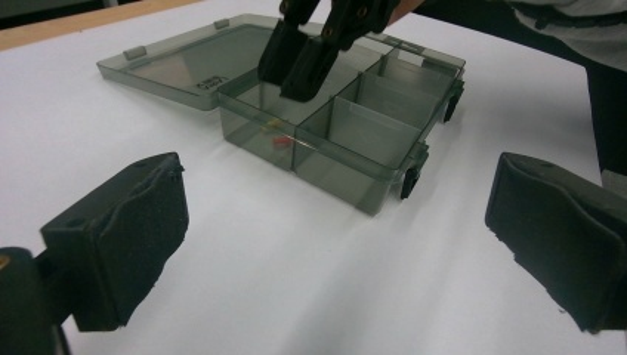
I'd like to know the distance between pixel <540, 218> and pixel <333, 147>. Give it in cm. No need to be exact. They're about 12 cm apart.
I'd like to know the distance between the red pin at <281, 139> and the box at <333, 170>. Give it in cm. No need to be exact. They're about 4 cm apart.
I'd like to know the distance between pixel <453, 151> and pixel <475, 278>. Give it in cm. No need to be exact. They're about 12 cm apart.
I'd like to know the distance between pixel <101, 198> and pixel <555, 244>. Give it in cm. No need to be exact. They're about 9 cm apart.
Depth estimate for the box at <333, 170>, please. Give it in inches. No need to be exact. Roughly 8 in.
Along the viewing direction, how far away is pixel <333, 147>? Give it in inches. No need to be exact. 7 in or so.
